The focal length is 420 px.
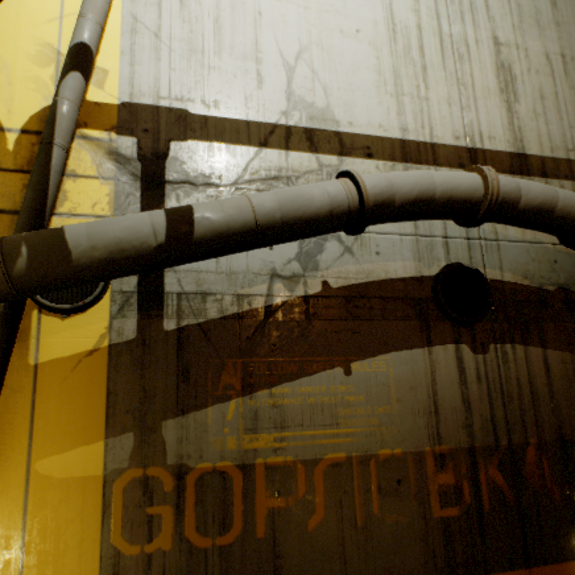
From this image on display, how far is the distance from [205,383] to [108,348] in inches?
40.9

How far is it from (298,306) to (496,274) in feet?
9.27

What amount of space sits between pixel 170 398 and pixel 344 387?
6.32 ft

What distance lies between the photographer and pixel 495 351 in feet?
17.7

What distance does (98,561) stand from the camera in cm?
370

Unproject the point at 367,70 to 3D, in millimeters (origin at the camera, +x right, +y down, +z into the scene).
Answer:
(1100, -2967, 6112)

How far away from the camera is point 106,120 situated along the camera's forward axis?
493cm

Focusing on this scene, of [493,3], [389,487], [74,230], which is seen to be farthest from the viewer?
[493,3]

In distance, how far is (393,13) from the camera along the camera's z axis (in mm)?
6527

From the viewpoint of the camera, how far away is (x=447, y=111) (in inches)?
248

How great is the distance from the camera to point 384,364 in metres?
4.96

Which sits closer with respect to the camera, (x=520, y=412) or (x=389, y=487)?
(x=389, y=487)

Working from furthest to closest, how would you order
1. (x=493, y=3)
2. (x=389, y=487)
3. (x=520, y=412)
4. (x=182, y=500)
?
(x=493, y=3) → (x=520, y=412) → (x=389, y=487) → (x=182, y=500)

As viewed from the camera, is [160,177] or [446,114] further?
[446,114]

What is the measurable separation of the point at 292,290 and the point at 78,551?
132 inches

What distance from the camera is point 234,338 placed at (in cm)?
460

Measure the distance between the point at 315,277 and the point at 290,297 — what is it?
41 cm

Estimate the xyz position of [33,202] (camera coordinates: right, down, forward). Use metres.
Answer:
(-2.40, -0.78, 4.02)

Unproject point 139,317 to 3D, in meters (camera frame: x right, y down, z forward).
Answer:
(-1.57, 0.33, 4.41)

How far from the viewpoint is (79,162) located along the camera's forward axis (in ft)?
15.5

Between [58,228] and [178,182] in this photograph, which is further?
[178,182]

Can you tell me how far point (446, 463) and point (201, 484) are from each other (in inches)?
111

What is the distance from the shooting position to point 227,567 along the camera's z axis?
13.0ft
